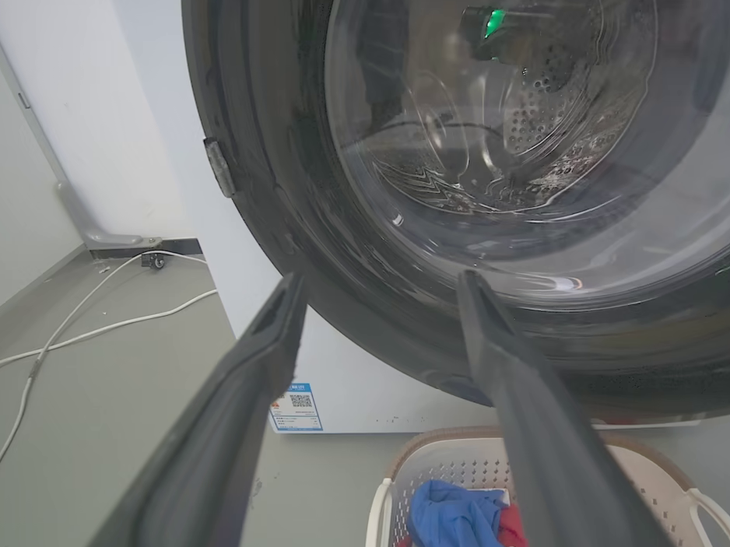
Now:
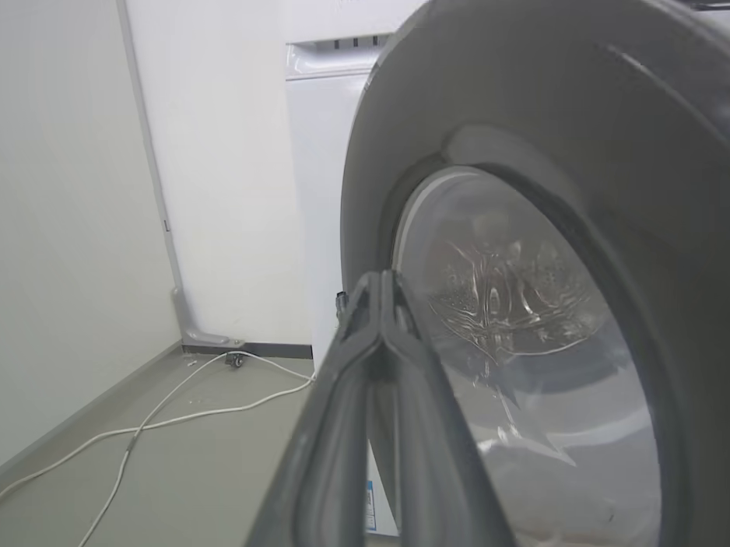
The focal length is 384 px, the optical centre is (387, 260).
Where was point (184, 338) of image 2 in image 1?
[87, 241]
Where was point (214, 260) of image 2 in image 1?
[98, 141]
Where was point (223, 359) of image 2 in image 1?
[139, 262]
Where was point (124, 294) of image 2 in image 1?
out of view
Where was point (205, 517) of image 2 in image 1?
[126, 440]
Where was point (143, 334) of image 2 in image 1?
[27, 241]
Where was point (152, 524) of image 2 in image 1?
[64, 455]
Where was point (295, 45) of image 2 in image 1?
out of view
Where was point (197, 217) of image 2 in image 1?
[61, 84]
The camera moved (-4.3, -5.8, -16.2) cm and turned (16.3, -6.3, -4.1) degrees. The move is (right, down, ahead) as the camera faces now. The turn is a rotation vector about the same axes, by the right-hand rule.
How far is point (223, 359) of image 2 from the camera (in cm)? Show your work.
In image 1: (139, 262)
Lens distortion: small
Corrected for the turn = (139, 262) rotated by (-16.3, 6.3, 4.1) degrees = (184, 355)
Parallax in x = 184 - 223 = -39 px
Pixels from centre = 184 - 387 = -203 px
Depth = (focal length · move right - pixels from centre · move ahead) / parallax = (384 · (-4.3) - (-203) · (-16.2)) / (-39) = (-1651.2 - 3288.6) / (-39) = -4939.8 / (-39) = 126.7 cm
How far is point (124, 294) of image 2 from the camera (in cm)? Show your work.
In image 1: out of view, so can't triangulate
Estimated depth ≈ 106.4 cm
